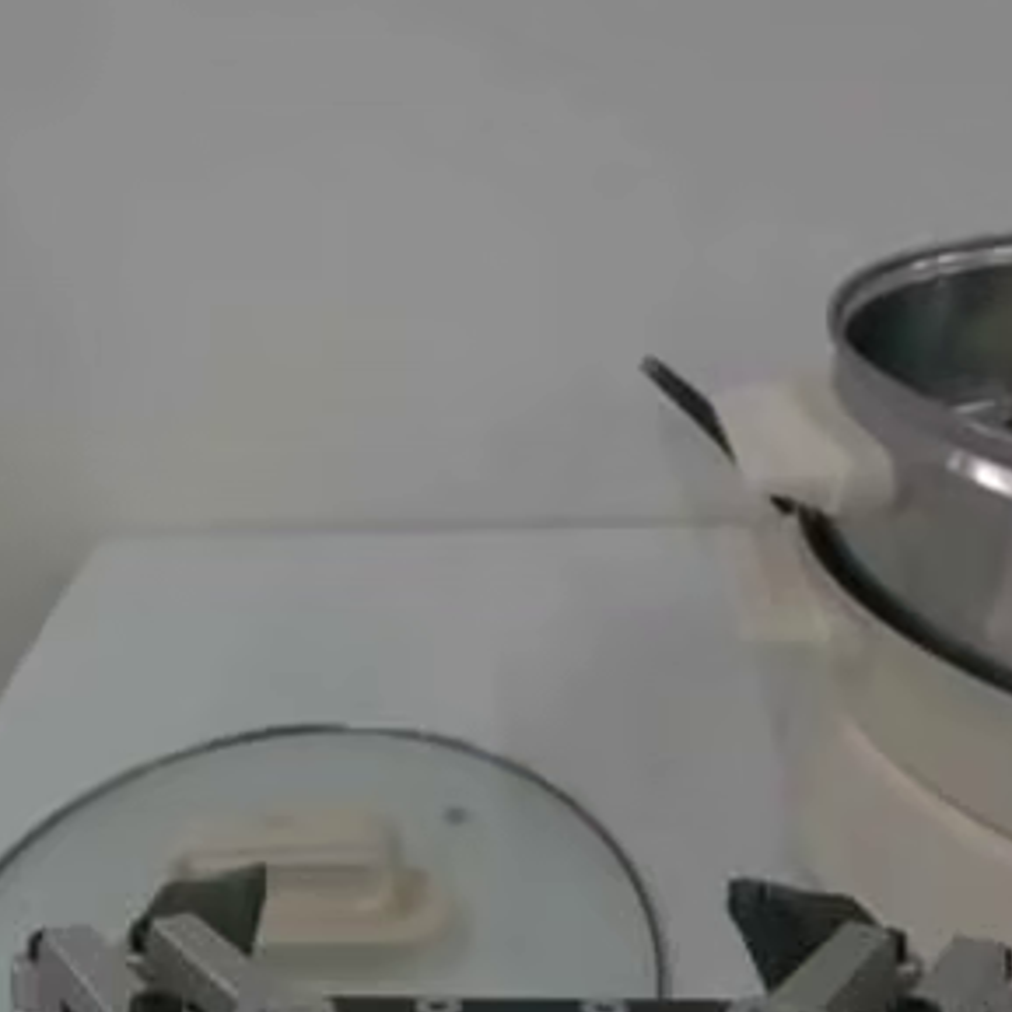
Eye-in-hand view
**Question:** Tell me how wide the white handle at (810, 456) is. Reply in plain English.
**Answer:** The width of the white handle at (810, 456) is 4.1 centimetres.

**Question:** Distance from the white handle at (810, 456) to the lid at (414, 901)? Reply in plain English.
**Answer:** Measured in 3D, the distance from the lid at (414, 901) to the white handle at (810, 456) is 21.4 centimetres.

